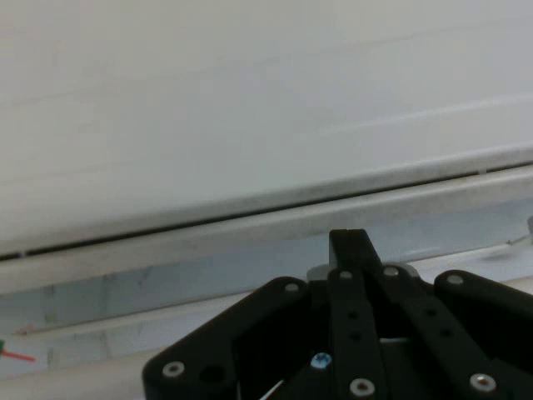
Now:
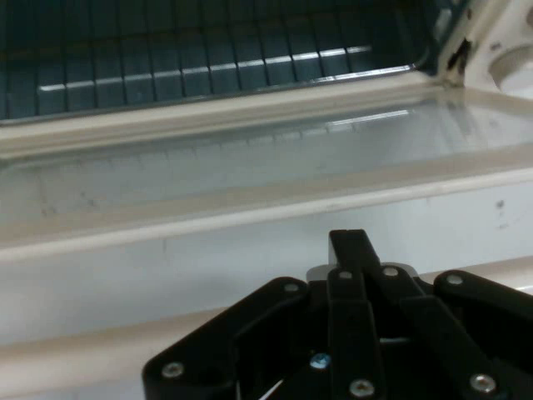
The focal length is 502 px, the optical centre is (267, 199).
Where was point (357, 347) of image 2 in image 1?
on the gripper
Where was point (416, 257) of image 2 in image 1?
out of view
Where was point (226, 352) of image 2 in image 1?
on the gripper
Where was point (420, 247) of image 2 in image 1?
out of view
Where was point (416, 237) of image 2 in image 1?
out of view
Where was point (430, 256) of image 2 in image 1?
out of view
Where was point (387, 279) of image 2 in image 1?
on the gripper
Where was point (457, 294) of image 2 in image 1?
on the gripper
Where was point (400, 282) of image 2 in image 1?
on the gripper
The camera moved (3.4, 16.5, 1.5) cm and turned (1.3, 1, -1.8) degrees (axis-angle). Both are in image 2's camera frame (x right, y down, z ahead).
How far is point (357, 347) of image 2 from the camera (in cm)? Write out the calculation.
Match in image 1: it moves with the camera, so can't triangulate
Depth by eye ≈ 10.7 cm
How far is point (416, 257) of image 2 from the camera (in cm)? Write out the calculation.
Match in image 1: out of view, so can't triangulate
Depth by eye ≈ 40.9 cm
